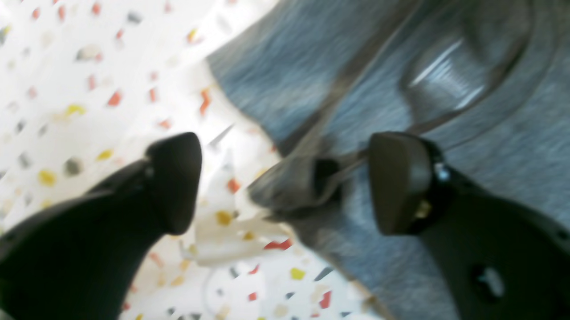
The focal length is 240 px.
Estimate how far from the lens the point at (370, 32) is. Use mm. 133 mm
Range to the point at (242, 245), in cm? 18.3 cm
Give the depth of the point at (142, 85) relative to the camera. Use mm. 158 mm
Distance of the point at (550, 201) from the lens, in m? 0.134 m
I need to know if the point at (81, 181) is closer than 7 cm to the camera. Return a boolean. false
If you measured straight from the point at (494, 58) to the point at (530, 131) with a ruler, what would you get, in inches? 1.8 in
